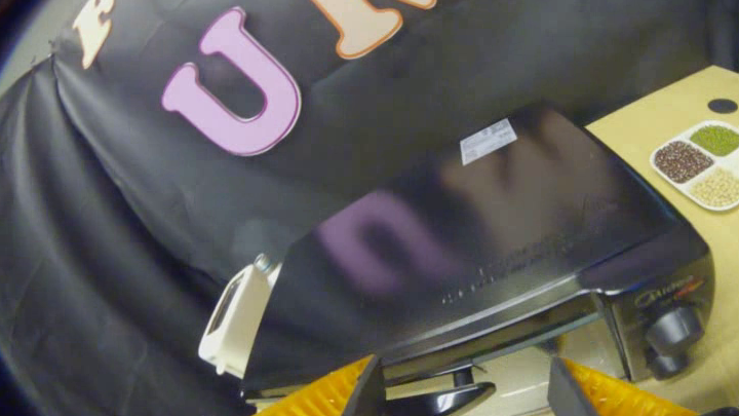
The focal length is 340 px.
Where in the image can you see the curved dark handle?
[430, 403]

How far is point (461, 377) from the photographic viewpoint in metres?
0.14

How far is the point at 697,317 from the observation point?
3.54 inches

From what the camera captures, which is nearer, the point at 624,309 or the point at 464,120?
the point at 624,309

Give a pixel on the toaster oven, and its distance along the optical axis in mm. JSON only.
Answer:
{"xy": [479, 259], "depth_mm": 159}

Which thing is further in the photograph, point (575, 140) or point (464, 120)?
point (464, 120)

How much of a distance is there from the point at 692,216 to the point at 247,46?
727 millimetres

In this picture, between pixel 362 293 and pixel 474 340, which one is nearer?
pixel 474 340

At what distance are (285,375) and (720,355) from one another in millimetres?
339

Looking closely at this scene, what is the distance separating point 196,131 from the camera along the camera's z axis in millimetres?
650

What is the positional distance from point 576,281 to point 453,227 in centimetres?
9.3

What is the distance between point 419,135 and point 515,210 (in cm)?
43.8

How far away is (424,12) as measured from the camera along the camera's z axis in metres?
0.44

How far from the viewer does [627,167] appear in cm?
13.5

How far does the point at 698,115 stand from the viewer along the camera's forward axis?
324 mm

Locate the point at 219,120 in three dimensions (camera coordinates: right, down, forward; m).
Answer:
(-0.321, -0.203, 0.625)

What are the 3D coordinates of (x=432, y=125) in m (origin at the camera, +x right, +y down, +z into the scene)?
(0.104, -0.165, 0.566)

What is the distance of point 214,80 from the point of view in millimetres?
570

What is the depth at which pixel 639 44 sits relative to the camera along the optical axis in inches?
15.12

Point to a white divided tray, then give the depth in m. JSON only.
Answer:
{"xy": [718, 164], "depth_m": 0.238}
